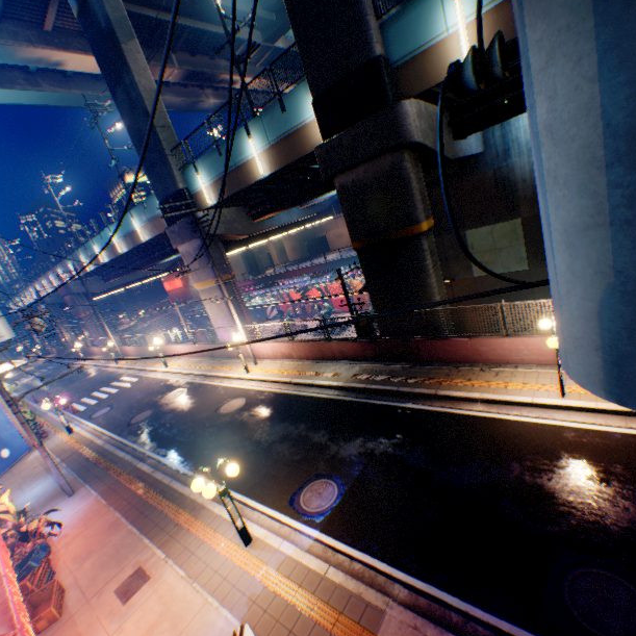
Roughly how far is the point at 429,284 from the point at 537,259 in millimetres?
10017

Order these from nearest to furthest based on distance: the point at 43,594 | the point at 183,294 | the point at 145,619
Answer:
the point at 145,619 < the point at 43,594 < the point at 183,294

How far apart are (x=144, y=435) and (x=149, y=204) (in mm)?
16854

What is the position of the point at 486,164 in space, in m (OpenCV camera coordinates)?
(9.40, -8.54, 18.84)

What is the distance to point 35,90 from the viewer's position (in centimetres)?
2674

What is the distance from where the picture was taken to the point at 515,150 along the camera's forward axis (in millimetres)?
17830

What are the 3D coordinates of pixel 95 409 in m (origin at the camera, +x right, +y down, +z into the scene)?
(-14.70, 6.05, 21.69)

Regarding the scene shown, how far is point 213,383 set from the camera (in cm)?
1918

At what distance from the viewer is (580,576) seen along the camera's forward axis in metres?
5.48

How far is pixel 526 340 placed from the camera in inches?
419

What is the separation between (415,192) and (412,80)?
3.61 m

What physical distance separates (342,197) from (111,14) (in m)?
17.4

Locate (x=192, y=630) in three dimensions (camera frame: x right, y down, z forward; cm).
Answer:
(-246, 608, 638)

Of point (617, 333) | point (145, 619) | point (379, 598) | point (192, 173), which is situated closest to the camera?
point (617, 333)

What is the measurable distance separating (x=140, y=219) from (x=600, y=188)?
98.1 ft

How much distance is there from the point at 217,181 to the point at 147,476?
50.7 ft

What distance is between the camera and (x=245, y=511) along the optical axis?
9101mm

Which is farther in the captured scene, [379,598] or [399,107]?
[399,107]

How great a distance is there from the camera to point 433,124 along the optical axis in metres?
13.1

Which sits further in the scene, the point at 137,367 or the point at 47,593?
the point at 137,367

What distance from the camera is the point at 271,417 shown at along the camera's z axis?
1345 centimetres

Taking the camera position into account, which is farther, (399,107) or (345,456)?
(399,107)

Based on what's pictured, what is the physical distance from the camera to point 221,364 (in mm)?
21311
